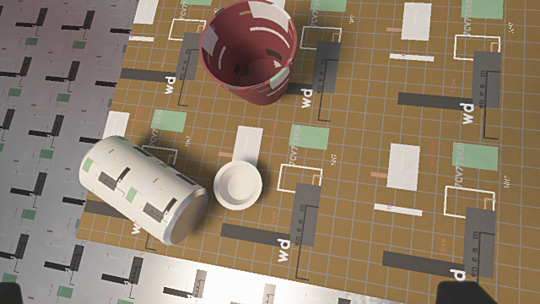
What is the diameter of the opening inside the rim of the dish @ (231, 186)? 4.3 centimetres
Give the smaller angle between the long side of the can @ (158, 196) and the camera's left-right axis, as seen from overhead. 32 degrees
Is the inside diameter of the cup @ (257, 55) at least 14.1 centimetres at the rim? nope
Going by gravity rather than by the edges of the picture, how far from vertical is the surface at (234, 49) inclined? 12 degrees
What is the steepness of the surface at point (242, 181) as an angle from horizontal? 0 degrees
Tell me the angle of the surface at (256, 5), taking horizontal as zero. 81 degrees
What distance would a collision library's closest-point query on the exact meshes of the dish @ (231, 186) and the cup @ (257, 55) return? 6.4 centimetres
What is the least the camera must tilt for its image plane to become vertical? 74 degrees
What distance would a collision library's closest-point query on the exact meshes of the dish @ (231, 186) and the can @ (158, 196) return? 0.7 centimetres
